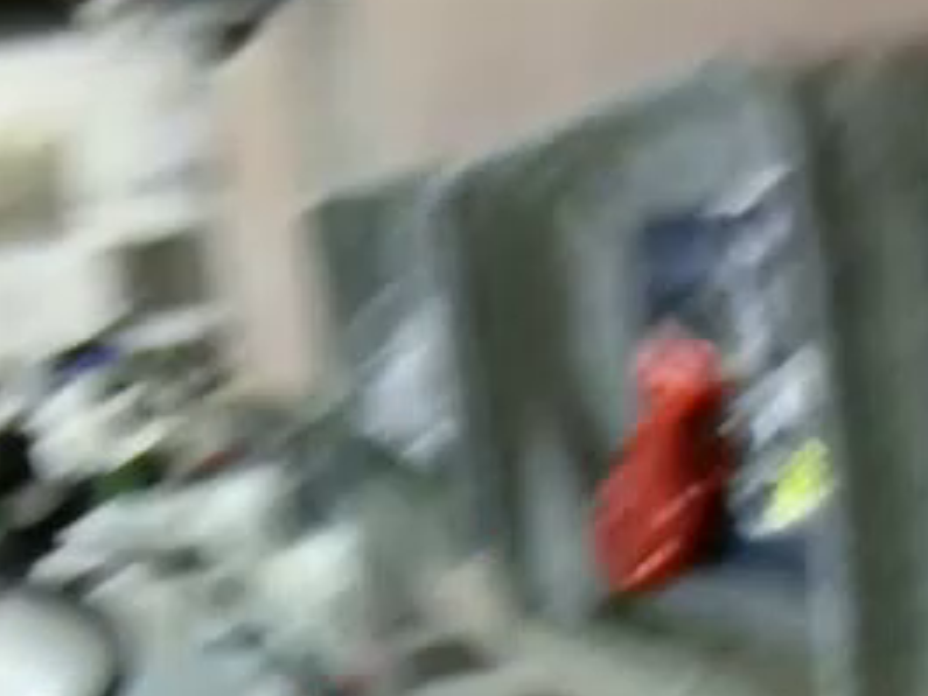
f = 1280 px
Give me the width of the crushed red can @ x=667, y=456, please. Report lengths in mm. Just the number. 46
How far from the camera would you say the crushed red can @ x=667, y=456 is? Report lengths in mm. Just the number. 505
